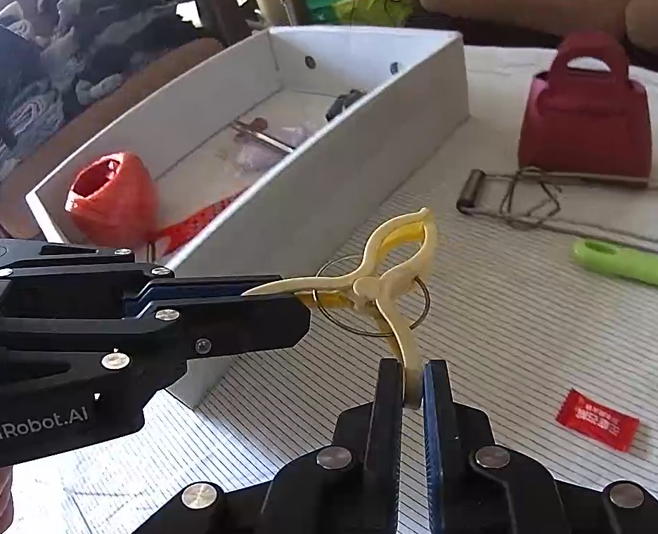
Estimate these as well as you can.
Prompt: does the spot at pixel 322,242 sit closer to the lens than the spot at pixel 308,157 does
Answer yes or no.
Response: no

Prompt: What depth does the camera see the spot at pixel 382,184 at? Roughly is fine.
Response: roughly 371 mm

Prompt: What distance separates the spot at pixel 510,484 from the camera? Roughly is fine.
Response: roughly 68 mm

